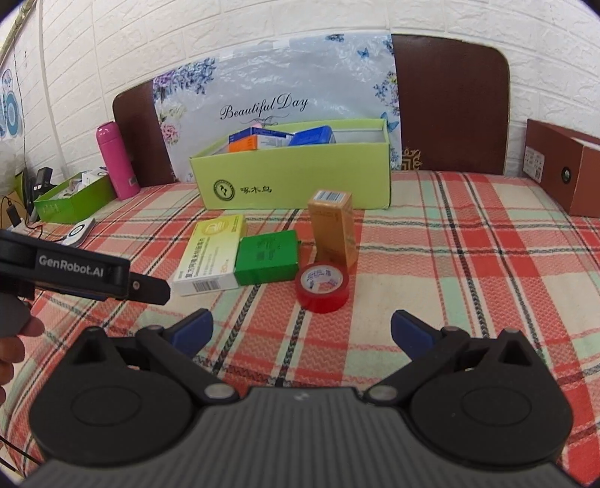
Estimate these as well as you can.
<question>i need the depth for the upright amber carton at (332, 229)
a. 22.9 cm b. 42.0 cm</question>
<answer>a</answer>
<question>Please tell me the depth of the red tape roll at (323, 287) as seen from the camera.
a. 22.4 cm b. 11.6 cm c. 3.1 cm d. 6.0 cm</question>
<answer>a</answer>
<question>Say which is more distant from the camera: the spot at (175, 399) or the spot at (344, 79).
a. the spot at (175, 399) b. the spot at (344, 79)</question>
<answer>b</answer>
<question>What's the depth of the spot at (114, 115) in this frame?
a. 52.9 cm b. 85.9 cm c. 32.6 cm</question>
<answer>a</answer>
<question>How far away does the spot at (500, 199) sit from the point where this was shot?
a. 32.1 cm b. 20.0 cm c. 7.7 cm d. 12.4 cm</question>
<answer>a</answer>
